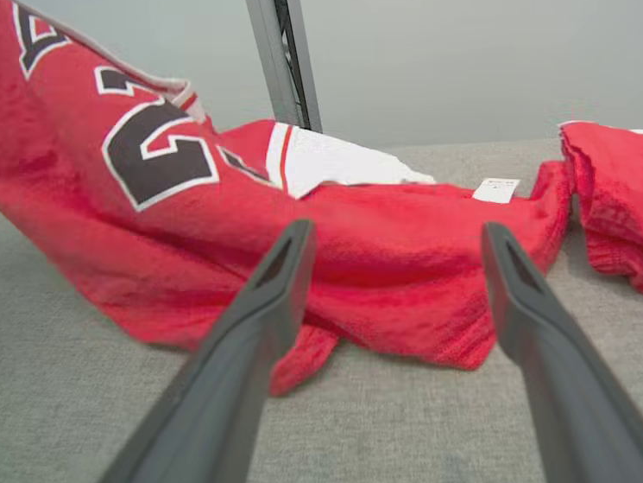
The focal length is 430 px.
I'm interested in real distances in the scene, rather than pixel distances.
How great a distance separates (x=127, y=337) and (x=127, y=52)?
561mm

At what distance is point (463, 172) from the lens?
321 millimetres

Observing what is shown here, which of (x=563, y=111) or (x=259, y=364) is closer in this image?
(x=259, y=364)

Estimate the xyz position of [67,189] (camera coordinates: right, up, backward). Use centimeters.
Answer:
(-11.5, 2.4, -21.5)

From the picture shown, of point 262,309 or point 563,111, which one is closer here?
point 262,309

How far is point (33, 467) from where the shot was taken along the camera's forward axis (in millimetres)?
190

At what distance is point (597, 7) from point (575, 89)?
0.12 m

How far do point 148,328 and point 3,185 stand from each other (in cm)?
8.9

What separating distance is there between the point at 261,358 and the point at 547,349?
5.0 centimetres

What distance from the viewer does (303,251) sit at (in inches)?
3.82

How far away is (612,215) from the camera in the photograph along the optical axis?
0.18 metres

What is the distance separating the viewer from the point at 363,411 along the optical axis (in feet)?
0.58

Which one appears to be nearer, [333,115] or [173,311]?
[173,311]

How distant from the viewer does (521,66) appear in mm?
569

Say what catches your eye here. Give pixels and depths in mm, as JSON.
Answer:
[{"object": "jersey", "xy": [337, 249], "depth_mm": 194}]

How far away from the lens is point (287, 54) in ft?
2.11

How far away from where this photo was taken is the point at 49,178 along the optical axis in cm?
21.4

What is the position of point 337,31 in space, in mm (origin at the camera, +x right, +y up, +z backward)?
(20, 301, -594)
